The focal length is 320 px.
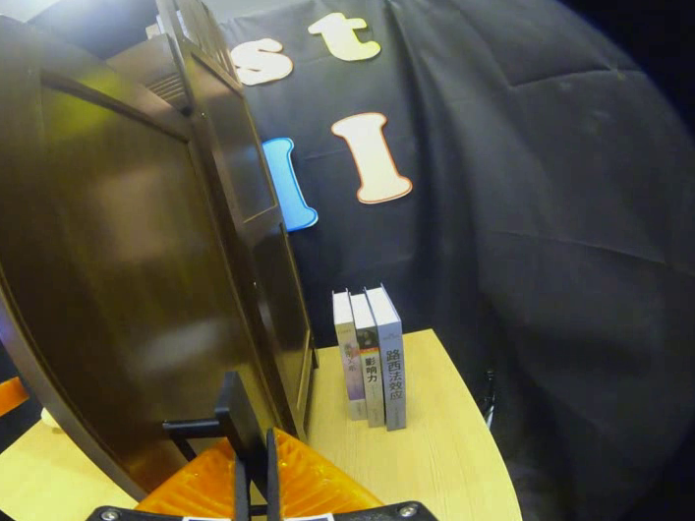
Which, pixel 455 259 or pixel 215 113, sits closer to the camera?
pixel 215 113

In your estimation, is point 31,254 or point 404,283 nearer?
point 31,254

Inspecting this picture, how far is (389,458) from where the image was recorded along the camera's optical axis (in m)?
0.41

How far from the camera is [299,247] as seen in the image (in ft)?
3.04

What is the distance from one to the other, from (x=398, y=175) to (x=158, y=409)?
2.996 ft

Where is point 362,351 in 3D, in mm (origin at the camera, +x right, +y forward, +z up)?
(26, 447, -149)

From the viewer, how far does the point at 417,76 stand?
85.0cm

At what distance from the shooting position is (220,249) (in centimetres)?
28.6

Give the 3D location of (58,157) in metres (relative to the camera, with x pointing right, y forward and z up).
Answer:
(-0.097, 0.071, 0.048)

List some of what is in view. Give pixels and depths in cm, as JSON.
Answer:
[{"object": "books", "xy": [370, 356], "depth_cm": 44.7}]

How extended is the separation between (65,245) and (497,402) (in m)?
1.03

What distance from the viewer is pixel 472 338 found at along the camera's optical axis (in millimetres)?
931

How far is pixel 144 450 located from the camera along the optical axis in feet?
0.25

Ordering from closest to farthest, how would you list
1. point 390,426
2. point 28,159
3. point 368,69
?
point 28,159 < point 390,426 < point 368,69

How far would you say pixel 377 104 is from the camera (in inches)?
34.46

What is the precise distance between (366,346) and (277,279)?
0.18 metres

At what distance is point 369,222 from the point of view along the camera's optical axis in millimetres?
923

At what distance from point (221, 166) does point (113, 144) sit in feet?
0.66
